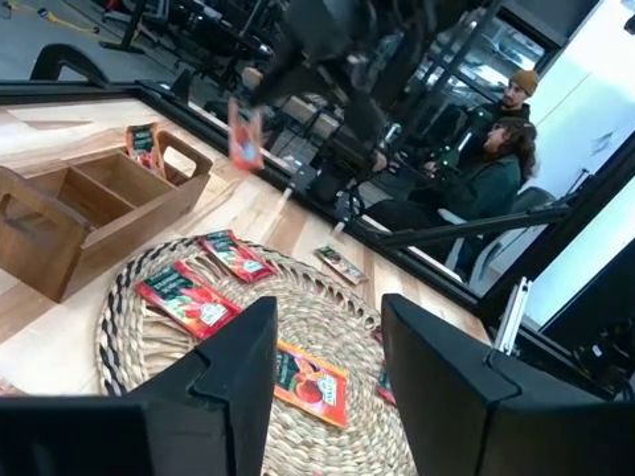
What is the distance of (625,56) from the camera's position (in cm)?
376.6

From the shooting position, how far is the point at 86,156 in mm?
361

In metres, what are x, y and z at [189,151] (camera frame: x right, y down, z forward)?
(-0.144, -0.097, 0.475)

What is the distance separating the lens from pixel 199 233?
1.615ft

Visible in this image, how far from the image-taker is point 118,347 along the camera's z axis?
0.275 meters

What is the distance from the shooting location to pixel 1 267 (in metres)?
0.281

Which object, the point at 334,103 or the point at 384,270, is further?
the point at 384,270

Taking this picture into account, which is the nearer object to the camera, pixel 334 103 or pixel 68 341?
pixel 68 341

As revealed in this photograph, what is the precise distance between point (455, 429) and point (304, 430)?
0.274 metres

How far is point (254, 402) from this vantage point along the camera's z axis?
7.6 cm

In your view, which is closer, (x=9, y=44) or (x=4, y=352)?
(x=4, y=352)

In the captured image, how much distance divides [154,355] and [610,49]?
4.658m

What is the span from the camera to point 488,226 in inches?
34.80

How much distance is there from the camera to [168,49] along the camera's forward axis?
382.8cm

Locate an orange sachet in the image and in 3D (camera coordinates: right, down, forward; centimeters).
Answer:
(143,143), at (-18.6, -10.1, 44.8)

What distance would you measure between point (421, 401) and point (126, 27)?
183.11 inches

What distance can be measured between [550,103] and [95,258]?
4.441 meters

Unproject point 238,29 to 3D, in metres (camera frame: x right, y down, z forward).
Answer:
(-0.681, -1.794, 3.667)
